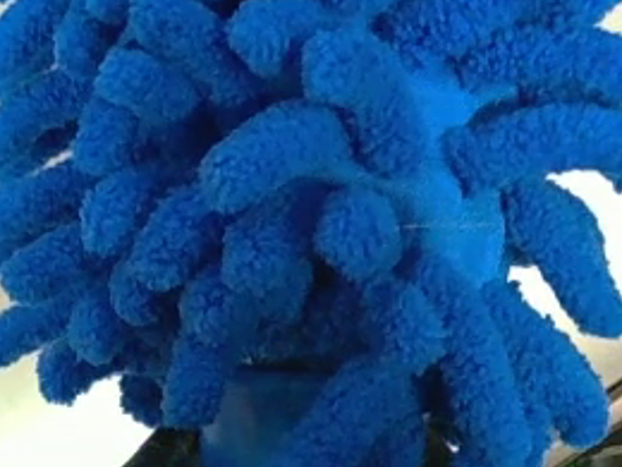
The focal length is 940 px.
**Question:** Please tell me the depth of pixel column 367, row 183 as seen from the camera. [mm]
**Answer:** 106mm

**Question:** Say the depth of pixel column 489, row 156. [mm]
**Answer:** 109mm

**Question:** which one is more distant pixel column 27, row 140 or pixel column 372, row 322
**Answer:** Pixel column 27, row 140

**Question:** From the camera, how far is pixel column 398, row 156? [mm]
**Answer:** 104mm

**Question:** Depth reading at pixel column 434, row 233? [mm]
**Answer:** 108mm

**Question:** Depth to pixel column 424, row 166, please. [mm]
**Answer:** 108mm

